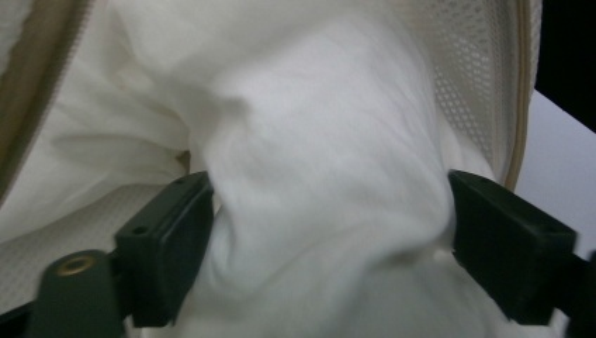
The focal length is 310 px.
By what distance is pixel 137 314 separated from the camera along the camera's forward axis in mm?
65

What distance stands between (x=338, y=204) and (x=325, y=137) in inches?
0.72

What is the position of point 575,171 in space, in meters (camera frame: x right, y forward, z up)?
(0.252, 0.275, -0.002)

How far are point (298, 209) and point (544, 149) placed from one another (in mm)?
303

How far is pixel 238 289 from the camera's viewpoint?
0.255ft

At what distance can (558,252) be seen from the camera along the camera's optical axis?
6.3 cm

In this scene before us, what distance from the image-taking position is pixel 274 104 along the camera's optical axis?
0.085 meters

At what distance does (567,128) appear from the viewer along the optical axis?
0.987 ft

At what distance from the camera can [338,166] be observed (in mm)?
79

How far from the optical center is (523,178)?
0.836 ft

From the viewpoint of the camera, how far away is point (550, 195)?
25.3cm

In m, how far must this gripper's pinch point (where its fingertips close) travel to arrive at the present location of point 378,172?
0.036

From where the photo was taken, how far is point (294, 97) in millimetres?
86

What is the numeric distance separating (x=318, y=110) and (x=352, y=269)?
0.042 metres

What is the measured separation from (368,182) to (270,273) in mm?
34

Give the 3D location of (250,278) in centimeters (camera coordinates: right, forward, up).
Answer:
(-1.2, 7.7, -2.8)

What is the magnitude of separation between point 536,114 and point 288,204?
12.97 inches

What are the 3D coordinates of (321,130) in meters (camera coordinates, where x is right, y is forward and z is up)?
(0.006, 0.083, 0.011)

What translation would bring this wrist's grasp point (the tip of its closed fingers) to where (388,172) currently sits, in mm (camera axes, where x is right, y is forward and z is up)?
(14, -33, 7)

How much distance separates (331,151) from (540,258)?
5.1 cm
